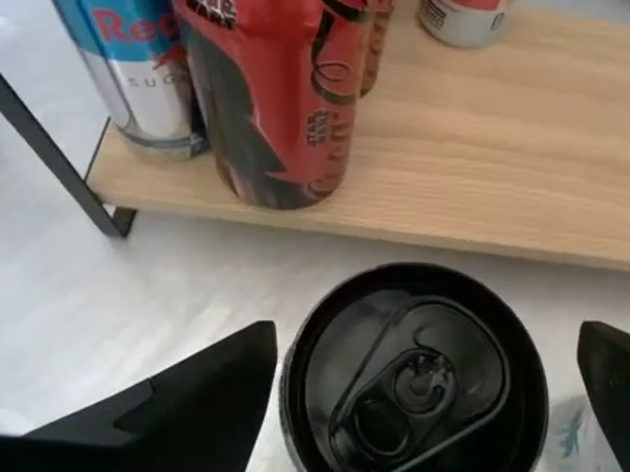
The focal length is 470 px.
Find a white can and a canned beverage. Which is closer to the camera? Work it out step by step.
White can: at (461, 18), depth ~ 27.4 cm
Canned beverage: at (122, 25), depth ~ 16.0 cm
Comparison: 16.0 < 27.4
Closer: canned beverage
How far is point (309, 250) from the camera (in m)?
0.272
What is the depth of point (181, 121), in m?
0.209
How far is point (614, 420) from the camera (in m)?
0.091
